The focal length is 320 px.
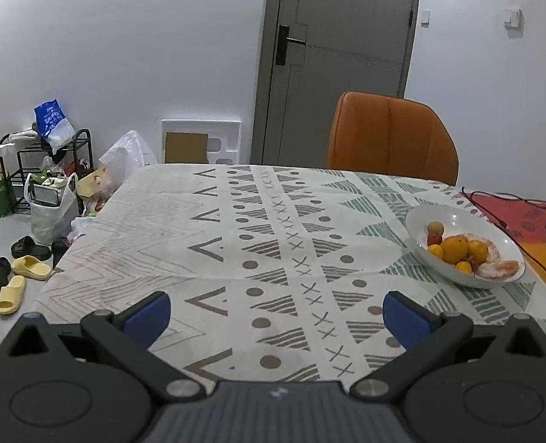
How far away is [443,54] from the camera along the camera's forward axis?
1323mm

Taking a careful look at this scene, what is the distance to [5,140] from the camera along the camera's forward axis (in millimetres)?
1405

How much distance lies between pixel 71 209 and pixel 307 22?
1633 mm

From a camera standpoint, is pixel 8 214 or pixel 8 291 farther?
pixel 8 214

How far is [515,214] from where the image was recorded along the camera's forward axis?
62.5 centimetres

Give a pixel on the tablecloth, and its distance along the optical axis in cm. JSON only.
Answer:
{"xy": [238, 240], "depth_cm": 40.5}

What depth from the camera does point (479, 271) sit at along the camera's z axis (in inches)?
14.90

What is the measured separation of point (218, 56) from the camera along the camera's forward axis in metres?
1.572

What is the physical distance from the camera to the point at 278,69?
5.370ft

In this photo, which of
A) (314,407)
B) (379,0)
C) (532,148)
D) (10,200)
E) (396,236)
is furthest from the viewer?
(10,200)

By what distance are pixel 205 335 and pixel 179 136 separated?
63.52 inches

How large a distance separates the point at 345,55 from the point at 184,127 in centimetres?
99.8

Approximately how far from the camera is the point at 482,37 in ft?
3.327

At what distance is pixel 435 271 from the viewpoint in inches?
15.46

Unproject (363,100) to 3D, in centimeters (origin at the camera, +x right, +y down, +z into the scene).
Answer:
(26.5, -35.6, 88.1)

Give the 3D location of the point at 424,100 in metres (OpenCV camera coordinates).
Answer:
(0.830, -0.664, 1.550)

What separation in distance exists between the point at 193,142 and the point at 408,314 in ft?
5.795

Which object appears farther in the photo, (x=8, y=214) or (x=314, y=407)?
(x=8, y=214)
